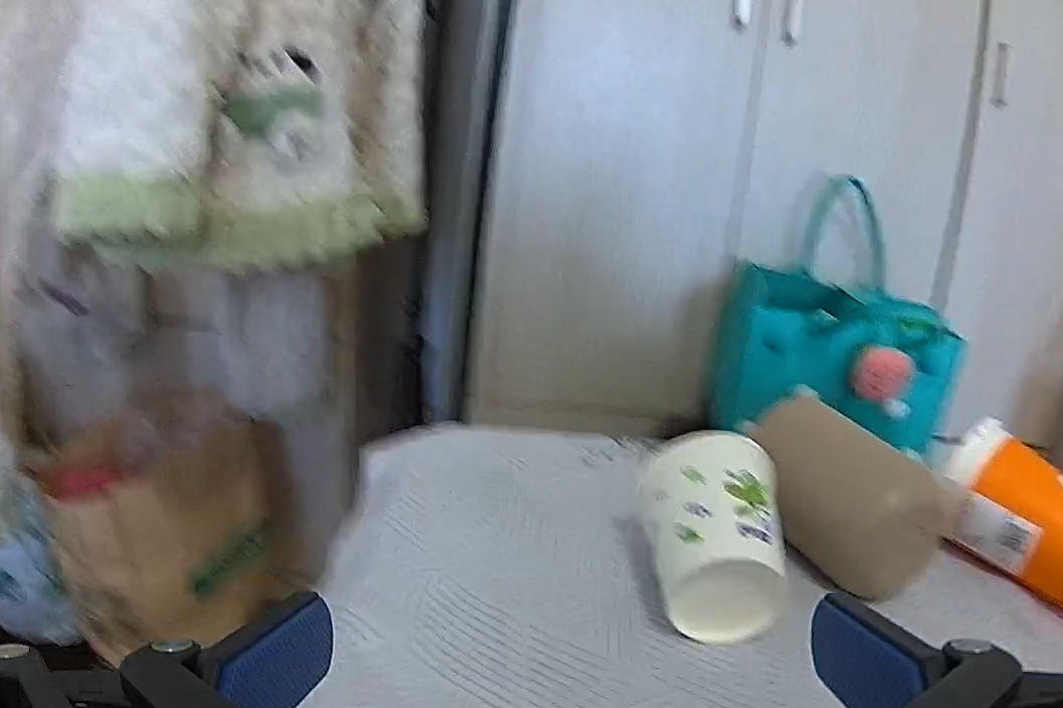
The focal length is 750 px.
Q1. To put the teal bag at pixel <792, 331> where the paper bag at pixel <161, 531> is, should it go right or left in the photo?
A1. Left

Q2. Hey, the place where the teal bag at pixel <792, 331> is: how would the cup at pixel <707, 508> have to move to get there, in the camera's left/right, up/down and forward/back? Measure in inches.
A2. Right 7.8 inches; up 5.5 inches; forward 19.6 inches

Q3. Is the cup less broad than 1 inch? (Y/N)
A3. N

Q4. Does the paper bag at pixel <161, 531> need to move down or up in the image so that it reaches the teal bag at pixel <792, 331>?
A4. Up

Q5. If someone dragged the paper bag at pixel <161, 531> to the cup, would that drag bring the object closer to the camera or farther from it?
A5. Closer

